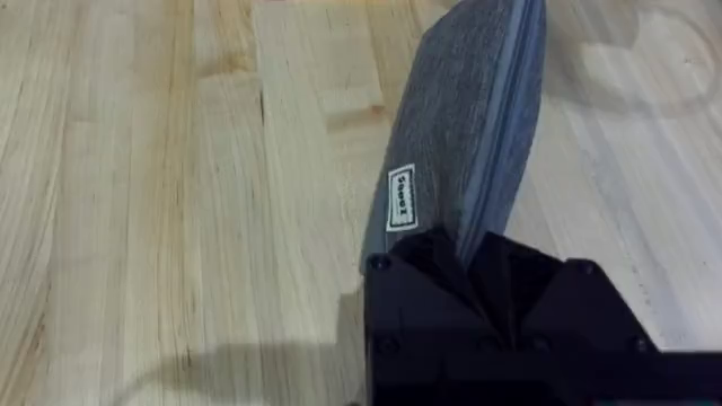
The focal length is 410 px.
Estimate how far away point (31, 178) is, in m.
0.272
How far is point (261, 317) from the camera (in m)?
0.246
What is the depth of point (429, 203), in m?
0.208
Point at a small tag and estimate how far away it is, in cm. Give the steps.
Position in the image: (402, 186)
Edges: (402, 167), (402, 230)
Span in pixels = 230 − 167 = 63 px
Physical span ≈ 3.5 cm
Distance = focal length × physical span / span in pixels = 410 × 3.5 / 63 = 22.8 cm
